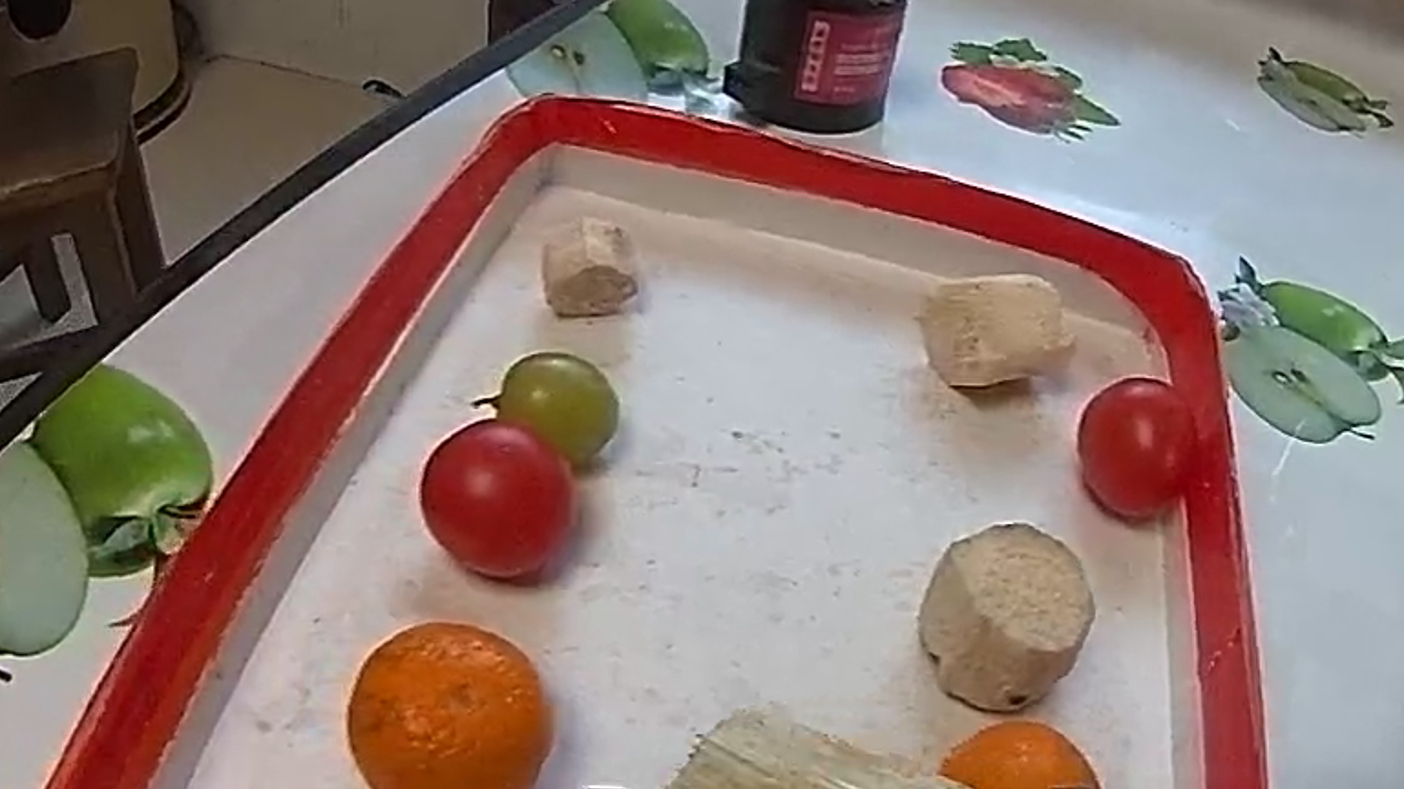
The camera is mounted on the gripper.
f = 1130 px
Swinging the camera right or left would put the round beige slice located at [1005, 618] closer to the centre of view. Which is it?
A) right
B) left
A) right
If this photo were printed on thin paper and viewed through the back against a light, would the green grape located at [557, 402] appear to the right or left of the round beige slice located at [1005, 618]?
A) left
B) right
B) right
After rotating this photo by 180 degrees, is the red tomato located at [499, 499] to the right or left of the red label located at [822, 33]?
A) right
B) left
A) right
If this image were projected onto a see-through screen, is the red-rimmed tray located at [1213, 499] on the left or right for viewers behind the screen?
A) right
B) left
B) left
If the green grape located at [557, 402] is towed to the right on screen, is it being pulled toward the red label located at [822, 33]?
A) no
B) yes
B) yes
